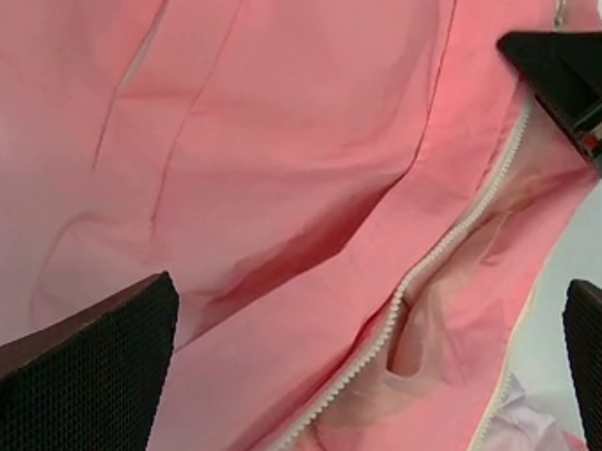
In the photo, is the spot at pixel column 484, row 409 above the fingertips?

No.

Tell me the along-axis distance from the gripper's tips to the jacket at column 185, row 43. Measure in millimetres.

Approximately 175 mm.

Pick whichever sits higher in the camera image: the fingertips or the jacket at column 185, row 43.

The jacket at column 185, row 43.

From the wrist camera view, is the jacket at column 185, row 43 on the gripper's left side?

yes

